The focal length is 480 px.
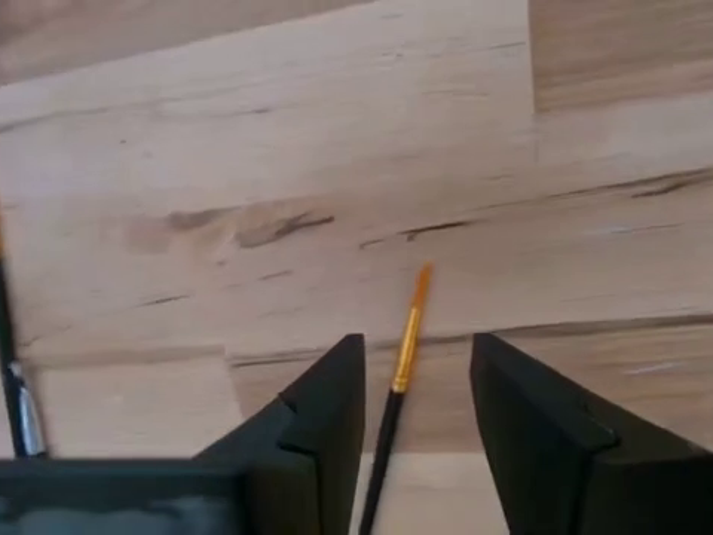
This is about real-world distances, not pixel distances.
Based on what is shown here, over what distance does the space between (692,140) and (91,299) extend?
0.178 meters

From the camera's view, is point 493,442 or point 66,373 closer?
point 493,442

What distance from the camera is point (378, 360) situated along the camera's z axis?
0.473ft

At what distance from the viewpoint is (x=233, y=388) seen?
0.531 ft

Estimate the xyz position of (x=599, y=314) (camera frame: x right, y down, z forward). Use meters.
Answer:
(0.064, 0.012, 0.123)

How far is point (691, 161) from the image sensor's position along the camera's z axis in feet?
0.345

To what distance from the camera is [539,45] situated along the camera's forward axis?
105mm

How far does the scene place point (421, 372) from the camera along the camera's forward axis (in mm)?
142

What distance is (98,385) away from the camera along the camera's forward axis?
0.177m

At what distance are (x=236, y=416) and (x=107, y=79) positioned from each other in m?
0.110

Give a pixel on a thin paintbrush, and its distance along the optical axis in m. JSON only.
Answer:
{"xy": [409, 345], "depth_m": 0.140}

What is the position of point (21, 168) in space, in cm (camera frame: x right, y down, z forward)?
(-10.2, -3.0, 15.0)

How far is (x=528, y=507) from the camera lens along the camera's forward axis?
7.4cm

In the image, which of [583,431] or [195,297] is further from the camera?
[195,297]

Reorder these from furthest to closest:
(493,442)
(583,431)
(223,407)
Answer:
(223,407), (493,442), (583,431)

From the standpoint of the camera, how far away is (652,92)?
0.102 meters

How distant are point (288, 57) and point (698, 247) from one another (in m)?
0.110

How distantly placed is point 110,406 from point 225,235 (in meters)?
0.087
